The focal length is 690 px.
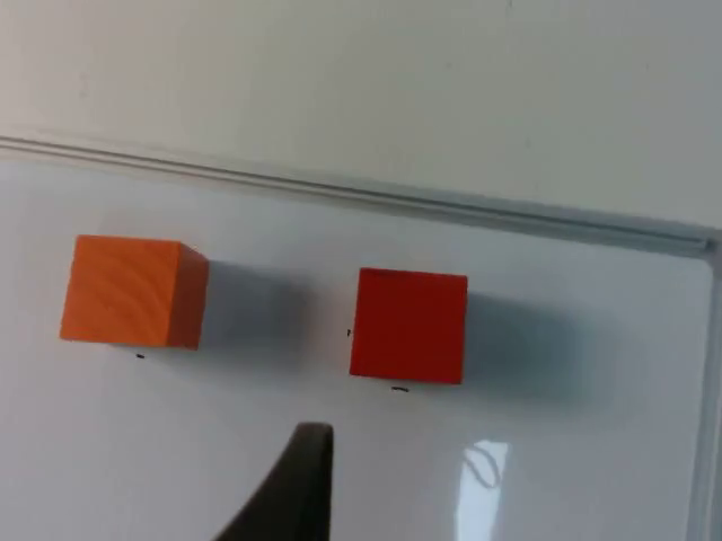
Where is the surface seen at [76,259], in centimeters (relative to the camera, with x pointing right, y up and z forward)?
(-13.4, 1.4, 32.6)

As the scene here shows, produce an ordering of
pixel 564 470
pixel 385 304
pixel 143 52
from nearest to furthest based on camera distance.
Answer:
pixel 385 304, pixel 564 470, pixel 143 52

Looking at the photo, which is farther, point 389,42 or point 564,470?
point 389,42

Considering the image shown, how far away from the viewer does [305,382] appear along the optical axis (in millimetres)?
365

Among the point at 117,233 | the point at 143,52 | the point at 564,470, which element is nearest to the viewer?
the point at 564,470

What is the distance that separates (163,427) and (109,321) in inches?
2.92

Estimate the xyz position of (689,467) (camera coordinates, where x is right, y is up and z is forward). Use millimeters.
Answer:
(165, -89, 347)

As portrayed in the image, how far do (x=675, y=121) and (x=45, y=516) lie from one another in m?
0.400

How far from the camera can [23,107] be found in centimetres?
41.2

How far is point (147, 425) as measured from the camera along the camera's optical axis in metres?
0.366

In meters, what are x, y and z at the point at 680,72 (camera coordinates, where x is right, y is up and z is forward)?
(0.180, 0.122, 0.389)

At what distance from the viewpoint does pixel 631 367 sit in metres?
0.356

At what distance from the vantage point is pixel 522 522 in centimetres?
34.6

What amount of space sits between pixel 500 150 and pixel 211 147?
0.165 m

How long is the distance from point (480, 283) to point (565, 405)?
76 mm

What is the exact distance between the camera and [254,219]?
0.383 meters

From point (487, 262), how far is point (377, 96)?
117mm

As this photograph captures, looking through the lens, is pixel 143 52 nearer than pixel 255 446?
No

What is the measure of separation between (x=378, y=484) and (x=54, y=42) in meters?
0.323

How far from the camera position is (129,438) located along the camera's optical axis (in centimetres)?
36.6

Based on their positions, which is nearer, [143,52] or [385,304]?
[385,304]

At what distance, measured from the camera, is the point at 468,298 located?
367 mm

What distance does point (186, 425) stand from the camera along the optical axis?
0.365 metres
